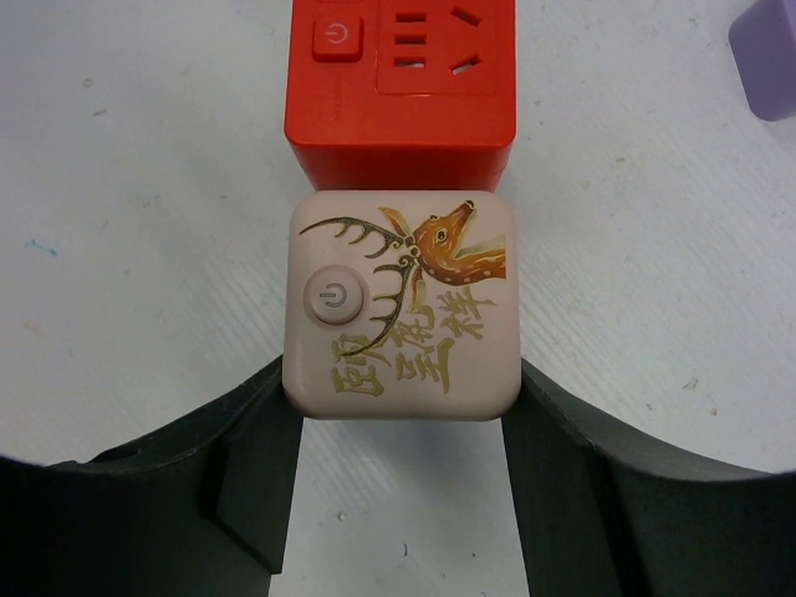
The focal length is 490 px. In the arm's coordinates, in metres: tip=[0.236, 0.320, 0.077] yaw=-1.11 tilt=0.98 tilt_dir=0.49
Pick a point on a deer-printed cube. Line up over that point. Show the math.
Deer-printed cube: at (401, 311)
Where the gripper would land: (403, 365)
Error right in the image: about 0.002 m
Error up in the image: about 0.013 m
Image right, in the arm's axes = (cos(yaw), sin(yaw)) = (cos(-1.11), sin(-1.11)) = (0.445, -0.896)
Image up, in the arm's axes = (-sin(yaw), cos(yaw)) = (0.896, 0.445)
Move = error right * image right + error up * image up = 0.002 * (0.445, -0.896) + 0.013 * (0.896, 0.445) = (0.013, 0.004) m
New position = tip + move = (0.236, 0.320) + (0.013, 0.004) = (0.249, 0.324) m
Length of the move = sqrt(0.013^2 + 0.004^2) = 0.014 m
Lined up to begin with (within 0.02 m)? 0.014 < 0.02, so yes
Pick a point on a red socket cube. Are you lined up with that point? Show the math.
Red socket cube: at (398, 88)
Where the gripper would land: (403, 365)
Error right in the image: about 0.002 m
Error up in the image: about 0.068 m
Image right, in the arm's axes = (cos(yaw), sin(yaw)) = (cos(-1.11), sin(-1.11)) = (0.445, -0.896)
Image up, in the arm's axes = (-sin(yaw), cos(yaw)) = (0.896, 0.445)
Move = error right * image right + error up * image up = 0.002 * (0.445, -0.896) + 0.068 * (0.896, 0.445) = (0.062, 0.028) m
New position = tip + move = (0.236, 0.320) + (0.062, 0.028) = (0.298, 0.348) m
Length of the move = sqrt(0.062^2 + 0.028^2) = 0.068 m
Lined up (within 0.02 m)? 0.068 >= 0.02, so no
